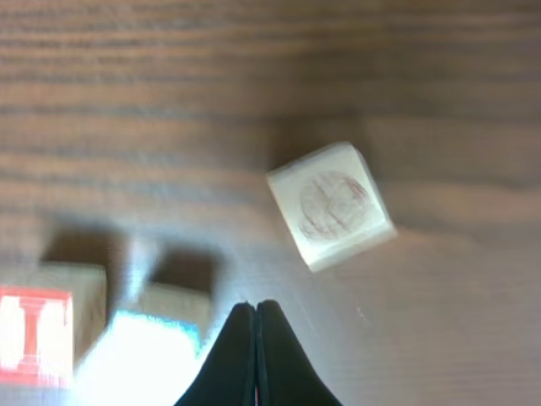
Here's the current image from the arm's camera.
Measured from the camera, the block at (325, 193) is 12.7 centimetres away.
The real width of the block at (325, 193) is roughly 3.1 centimetres.
